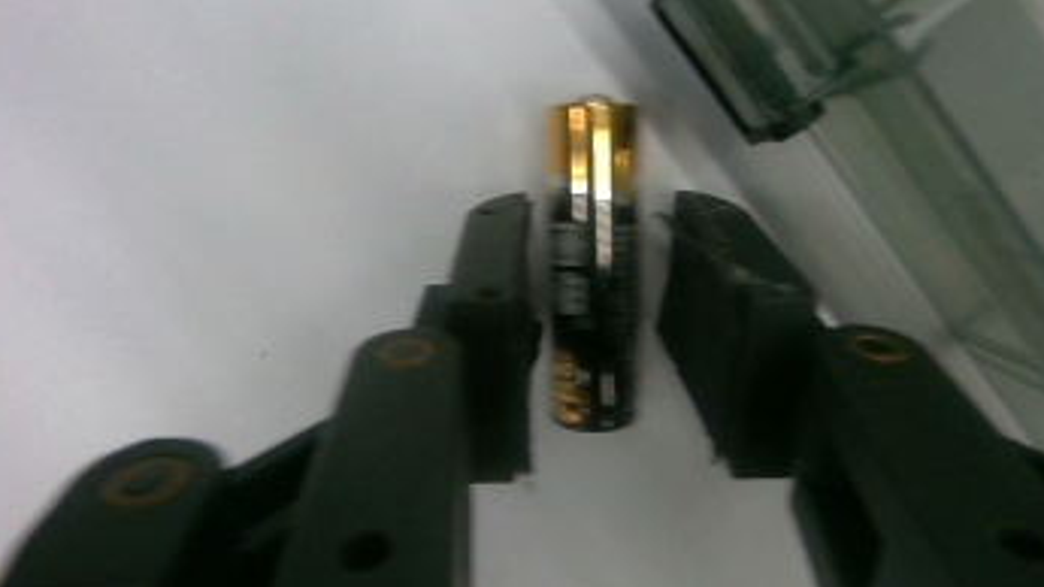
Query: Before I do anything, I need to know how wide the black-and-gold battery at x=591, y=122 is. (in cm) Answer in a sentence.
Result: The true width of the black-and-gold battery at x=591, y=122 is 1.1 cm.
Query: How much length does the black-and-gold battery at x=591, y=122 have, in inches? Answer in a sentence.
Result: Based on the photo, the length of the black-and-gold battery at x=591, y=122 is estimated at 1.8 in.
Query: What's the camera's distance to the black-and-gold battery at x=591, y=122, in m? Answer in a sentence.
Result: Relative to the camera, the black-and-gold battery at x=591, y=122 sits at a depth of 0.085 m.
